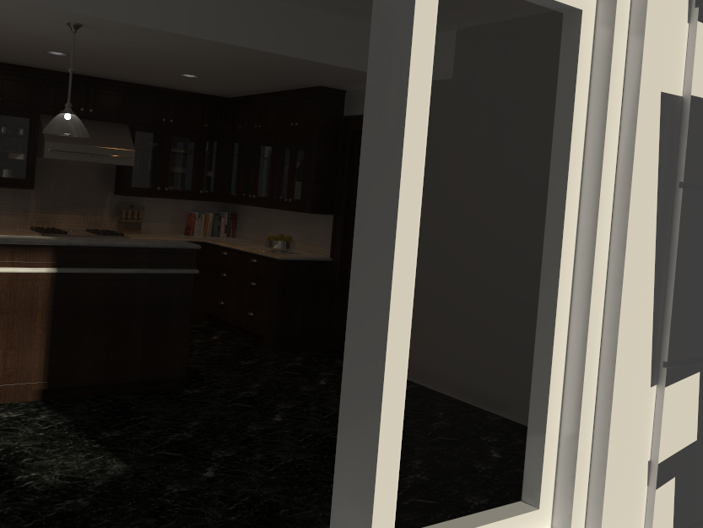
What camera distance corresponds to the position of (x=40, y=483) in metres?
3.78

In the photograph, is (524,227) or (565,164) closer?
(565,164)

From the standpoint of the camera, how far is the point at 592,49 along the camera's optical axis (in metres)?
2.10

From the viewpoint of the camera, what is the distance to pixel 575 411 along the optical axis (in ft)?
7.07

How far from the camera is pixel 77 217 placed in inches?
323

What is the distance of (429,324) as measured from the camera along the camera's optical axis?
6337 mm

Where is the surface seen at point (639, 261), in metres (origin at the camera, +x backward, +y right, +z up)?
(-2.15, 0.82, 0.01)

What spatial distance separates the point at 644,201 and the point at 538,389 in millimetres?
614

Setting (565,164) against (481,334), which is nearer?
(565,164)

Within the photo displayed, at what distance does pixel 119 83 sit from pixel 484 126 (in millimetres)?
4278

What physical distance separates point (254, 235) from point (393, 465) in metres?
7.24

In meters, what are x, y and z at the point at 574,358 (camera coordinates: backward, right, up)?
(-2.16, 0.63, -0.27)

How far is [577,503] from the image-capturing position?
7.15 feet

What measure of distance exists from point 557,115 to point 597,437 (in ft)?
3.03

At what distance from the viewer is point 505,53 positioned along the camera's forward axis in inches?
222

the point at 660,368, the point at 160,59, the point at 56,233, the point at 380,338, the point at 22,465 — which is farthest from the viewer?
the point at 56,233

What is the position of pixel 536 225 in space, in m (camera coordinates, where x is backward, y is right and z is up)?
(-5.42, 1.34, 0.28)

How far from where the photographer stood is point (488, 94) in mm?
5799

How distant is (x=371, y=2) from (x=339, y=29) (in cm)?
57

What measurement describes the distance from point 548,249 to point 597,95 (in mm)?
458

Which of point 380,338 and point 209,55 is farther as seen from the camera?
point 209,55

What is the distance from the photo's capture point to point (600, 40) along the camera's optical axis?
2078 mm

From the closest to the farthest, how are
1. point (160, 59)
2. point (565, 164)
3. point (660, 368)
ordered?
point (565, 164), point (660, 368), point (160, 59)
